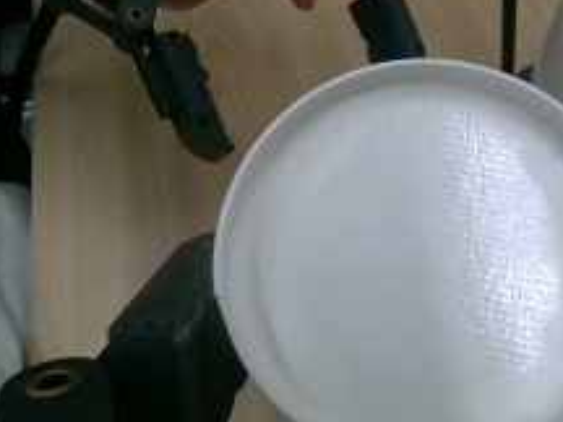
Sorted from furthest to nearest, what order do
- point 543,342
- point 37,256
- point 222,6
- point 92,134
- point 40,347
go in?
1. point 222,6
2. point 92,134
3. point 37,256
4. point 40,347
5. point 543,342

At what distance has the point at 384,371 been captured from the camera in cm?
7.4

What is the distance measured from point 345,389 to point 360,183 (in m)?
0.029

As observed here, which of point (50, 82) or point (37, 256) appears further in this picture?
point (50, 82)

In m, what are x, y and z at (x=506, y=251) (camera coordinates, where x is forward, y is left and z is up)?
(0.075, -0.032, -0.006)

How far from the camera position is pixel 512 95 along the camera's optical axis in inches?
3.11

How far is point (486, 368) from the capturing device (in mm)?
71

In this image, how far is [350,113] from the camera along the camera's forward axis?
8.3cm

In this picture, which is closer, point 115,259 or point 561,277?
point 561,277

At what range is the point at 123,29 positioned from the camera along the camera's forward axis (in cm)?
18.4

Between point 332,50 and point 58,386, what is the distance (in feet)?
1.063

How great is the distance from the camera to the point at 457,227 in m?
0.077

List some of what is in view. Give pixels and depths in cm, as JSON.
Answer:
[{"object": "white cup", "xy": [431, 269], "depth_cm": 7.6}]

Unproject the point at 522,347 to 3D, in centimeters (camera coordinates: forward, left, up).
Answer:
(7.1, -3.2, -1.8)

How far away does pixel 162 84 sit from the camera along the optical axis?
18.8 cm

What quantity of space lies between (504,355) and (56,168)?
348 mm

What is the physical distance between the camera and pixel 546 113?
3.05 inches
